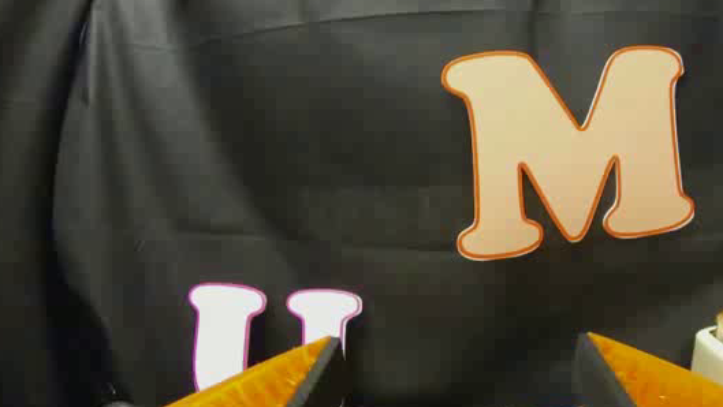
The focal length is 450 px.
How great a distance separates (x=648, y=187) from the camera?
1.621ft

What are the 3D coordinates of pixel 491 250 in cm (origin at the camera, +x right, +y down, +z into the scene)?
(17.0, 7.4, 56.2)

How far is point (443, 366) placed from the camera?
61.1 centimetres

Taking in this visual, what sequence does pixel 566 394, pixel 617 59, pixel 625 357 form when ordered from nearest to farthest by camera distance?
pixel 625 357
pixel 617 59
pixel 566 394

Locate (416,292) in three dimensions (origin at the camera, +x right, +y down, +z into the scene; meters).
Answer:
(0.072, 0.144, 0.602)

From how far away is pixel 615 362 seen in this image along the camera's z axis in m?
0.11

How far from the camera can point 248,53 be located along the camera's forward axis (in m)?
0.62

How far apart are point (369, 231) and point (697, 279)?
48.9 cm

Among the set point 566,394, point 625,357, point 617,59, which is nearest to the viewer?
point 625,357

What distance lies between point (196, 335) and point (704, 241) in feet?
2.72

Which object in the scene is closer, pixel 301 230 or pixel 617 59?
pixel 617 59

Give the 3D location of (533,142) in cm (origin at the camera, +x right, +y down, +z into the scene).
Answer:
(22.1, -8.7, 52.7)

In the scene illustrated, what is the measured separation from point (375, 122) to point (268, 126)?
0.529ft

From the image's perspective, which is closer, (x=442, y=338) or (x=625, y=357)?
(x=625, y=357)

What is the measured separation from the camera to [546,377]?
1.884ft

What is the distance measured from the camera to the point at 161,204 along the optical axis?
69.1cm

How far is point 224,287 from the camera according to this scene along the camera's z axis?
0.68m

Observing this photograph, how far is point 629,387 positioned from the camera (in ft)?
0.31

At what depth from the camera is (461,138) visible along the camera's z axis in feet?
1.83

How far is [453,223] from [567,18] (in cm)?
36.4

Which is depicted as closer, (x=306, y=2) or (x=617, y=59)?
(x=617, y=59)

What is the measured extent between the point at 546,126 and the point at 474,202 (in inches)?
5.86

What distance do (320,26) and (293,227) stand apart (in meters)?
0.33
